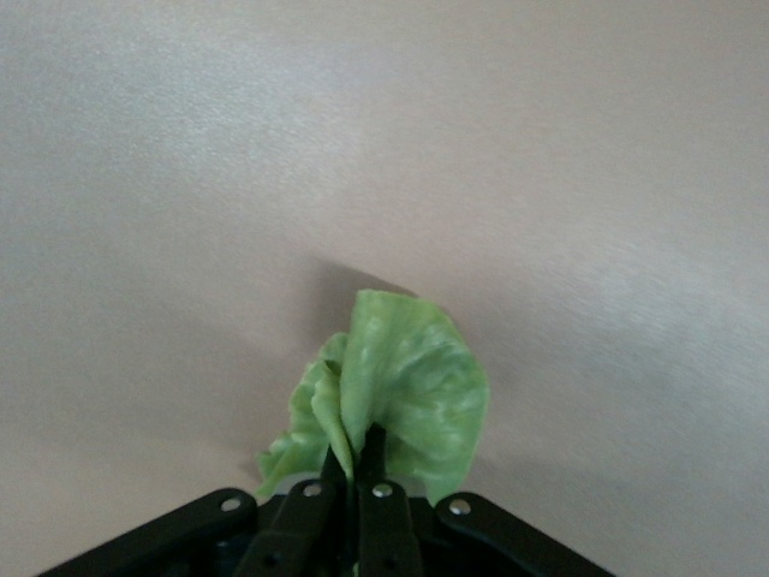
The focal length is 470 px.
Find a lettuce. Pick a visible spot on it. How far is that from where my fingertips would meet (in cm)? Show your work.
Where the fingertips would meet: at (359, 469), depth ≈ 16.4 cm
Lettuce: at (401, 373), depth ≈ 15.2 cm
Ahead = object depth - fingertip depth = 15.2 - 16.4 = -1.2 cm
Right of the fingertips ≈ 1.5 cm
Down from the fingertips ≈ -3.6 cm
Distance = sqrt(ahead^2 + right^2 + down^2) = sqrt((-1.2)^2 + 1.5^2 + (-3.6)^2) = 4.1 cm
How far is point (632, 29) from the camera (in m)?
0.143
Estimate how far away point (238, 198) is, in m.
0.154
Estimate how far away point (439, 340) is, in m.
0.151
